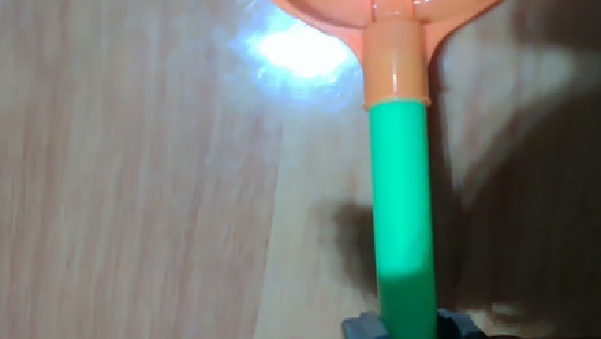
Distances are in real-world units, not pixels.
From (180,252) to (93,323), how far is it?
63mm

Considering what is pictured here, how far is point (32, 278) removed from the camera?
12.21 inches

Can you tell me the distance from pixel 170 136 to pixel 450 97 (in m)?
0.12

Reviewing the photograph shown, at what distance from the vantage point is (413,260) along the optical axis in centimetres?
18.0

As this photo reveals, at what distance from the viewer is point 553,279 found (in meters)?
0.26

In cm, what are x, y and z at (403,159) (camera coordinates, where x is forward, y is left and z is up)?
(18.5, -3.1, 0.3)

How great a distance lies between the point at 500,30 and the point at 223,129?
0.12 meters

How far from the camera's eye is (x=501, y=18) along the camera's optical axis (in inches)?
9.60

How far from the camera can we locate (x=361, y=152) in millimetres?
266

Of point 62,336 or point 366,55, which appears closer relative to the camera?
point 366,55

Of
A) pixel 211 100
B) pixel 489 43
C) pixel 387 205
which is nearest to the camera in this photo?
pixel 387 205

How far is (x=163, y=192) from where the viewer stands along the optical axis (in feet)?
0.94

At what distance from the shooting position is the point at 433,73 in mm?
253

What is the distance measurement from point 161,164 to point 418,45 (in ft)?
0.46

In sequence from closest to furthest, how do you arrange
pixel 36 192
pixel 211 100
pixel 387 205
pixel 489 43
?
1. pixel 387 205
2. pixel 489 43
3. pixel 211 100
4. pixel 36 192

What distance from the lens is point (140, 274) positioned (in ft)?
0.98

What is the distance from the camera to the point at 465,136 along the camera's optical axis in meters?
0.26

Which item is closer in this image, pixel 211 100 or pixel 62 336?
pixel 211 100

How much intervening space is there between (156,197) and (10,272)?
0.09 metres

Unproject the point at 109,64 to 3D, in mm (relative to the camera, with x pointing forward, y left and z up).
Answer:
(279, 85, 47)

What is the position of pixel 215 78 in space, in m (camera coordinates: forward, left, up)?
(0.272, 0.037, 0.040)

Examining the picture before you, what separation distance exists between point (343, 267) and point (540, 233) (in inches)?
3.33
